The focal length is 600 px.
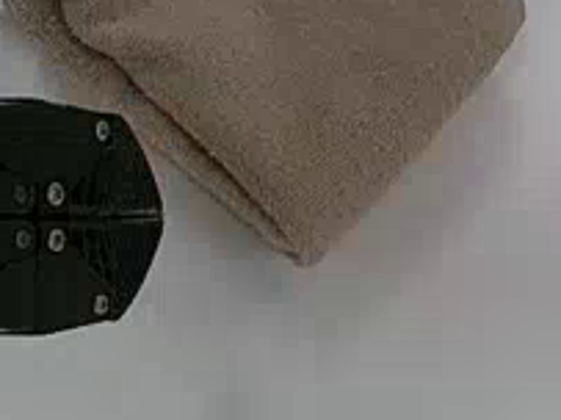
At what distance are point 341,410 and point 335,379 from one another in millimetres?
13

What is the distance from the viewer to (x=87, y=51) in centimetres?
28.7

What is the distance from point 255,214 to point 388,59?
104 millimetres

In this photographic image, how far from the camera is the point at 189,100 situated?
276 millimetres

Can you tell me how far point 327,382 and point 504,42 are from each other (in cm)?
19.8

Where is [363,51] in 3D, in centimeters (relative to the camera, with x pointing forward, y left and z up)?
(29.6, -4.2, 7.9)

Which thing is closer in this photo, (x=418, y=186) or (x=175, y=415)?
(x=175, y=415)

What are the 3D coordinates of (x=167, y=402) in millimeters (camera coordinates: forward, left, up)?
(254, 45, -79)

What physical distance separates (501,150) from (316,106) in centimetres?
10.7

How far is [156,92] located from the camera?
277 mm

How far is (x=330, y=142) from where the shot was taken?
0.277 metres

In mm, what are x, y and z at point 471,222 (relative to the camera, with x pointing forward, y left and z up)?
(294, -97, -6)

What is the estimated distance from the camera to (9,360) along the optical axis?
257mm

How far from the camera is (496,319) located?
11.02 inches

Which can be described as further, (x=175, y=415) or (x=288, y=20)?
(x=288, y=20)

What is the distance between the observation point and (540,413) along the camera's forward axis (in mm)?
270

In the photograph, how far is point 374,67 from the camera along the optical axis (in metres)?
0.293

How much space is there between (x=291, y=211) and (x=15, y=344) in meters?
0.124

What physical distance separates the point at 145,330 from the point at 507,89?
0.227 m

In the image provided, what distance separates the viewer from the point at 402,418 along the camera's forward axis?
0.850 feet
